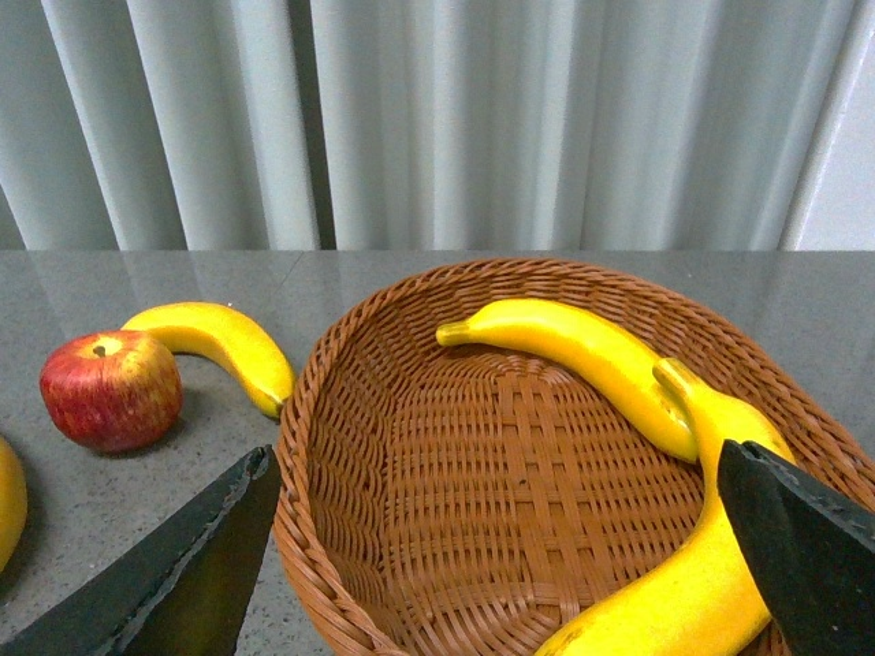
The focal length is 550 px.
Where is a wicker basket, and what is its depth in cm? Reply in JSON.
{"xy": [469, 498], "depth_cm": 28.3}
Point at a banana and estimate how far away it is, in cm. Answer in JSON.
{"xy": [213, 331], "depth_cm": 39.5}
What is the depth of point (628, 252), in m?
0.641
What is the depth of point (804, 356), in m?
0.431
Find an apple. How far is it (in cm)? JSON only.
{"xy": [111, 386], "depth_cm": 30.7}
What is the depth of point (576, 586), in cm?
23.8
